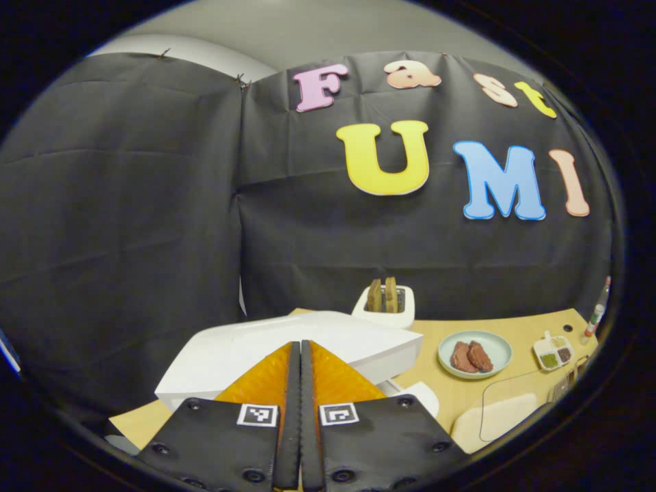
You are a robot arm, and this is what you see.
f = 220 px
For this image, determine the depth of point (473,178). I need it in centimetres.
Estimated at 57.3 centimetres.
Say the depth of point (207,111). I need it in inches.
30.0 inches, roughly.
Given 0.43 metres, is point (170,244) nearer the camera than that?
no
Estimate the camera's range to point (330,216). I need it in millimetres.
809 millimetres or so.
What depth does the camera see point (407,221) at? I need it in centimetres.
That's 69.8 centimetres.
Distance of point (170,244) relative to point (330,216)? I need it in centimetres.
Approximately 62.9 centimetres.
